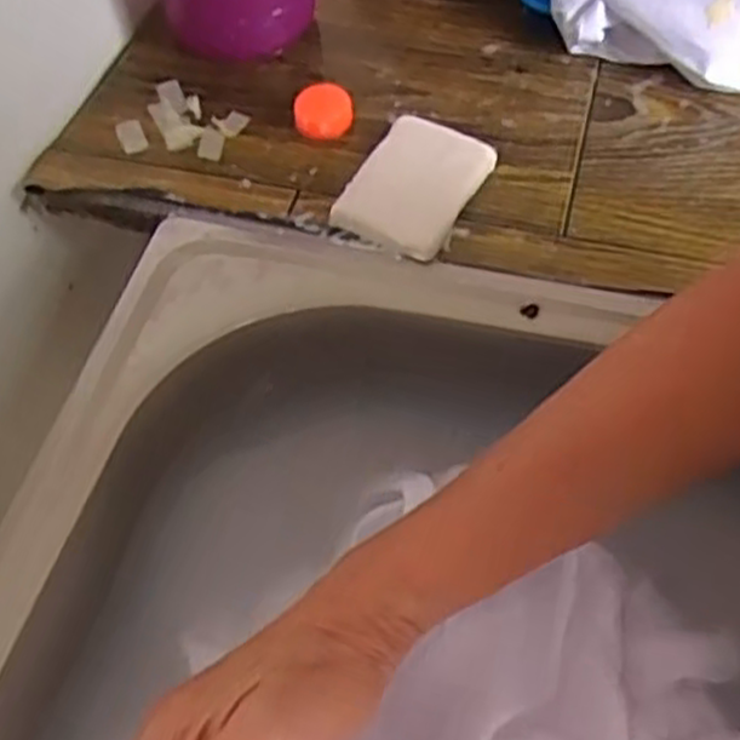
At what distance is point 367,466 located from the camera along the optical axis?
0.450m

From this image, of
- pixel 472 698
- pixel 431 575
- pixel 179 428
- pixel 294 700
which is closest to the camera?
pixel 294 700

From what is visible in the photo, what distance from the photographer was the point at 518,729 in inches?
14.22

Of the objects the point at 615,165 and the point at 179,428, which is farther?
the point at 615,165

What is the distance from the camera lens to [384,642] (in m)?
0.306

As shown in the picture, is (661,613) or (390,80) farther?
(390,80)

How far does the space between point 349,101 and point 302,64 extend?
2.07 inches

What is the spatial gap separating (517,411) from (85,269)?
0.970ft

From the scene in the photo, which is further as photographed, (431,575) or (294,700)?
(431,575)

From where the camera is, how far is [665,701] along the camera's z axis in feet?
1.227

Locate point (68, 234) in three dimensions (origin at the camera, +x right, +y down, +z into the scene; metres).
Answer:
(-0.182, -0.082, 0.553)

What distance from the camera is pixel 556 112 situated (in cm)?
50.1

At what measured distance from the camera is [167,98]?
52.1 centimetres

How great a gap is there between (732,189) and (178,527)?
12.76 inches

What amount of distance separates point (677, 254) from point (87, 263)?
0.354 metres

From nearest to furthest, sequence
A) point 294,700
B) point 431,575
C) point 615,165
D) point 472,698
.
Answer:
1. point 294,700
2. point 431,575
3. point 472,698
4. point 615,165

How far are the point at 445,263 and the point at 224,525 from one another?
164 mm

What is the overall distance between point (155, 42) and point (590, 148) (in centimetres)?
26.8

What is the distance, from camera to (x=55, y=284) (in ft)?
1.814

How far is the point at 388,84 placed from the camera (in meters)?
0.518

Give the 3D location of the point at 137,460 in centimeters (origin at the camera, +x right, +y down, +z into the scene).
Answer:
(-10.7, 4.2, 42.1)

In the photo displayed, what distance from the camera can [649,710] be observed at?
0.372m

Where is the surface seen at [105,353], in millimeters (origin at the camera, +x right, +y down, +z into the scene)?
(-122, -8, 423)
